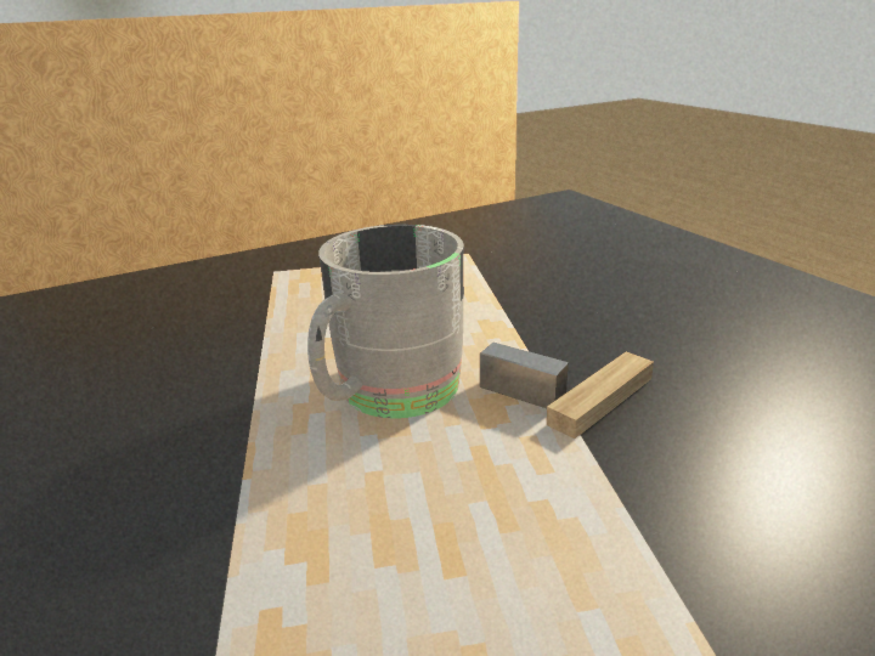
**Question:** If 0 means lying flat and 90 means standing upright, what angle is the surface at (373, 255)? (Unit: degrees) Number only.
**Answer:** 90

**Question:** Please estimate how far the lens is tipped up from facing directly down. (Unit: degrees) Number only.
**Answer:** 63

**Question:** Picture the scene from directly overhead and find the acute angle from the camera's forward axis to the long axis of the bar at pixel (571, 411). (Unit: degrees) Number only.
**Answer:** 46

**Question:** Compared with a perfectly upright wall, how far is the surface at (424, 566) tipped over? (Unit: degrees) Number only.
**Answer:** 90

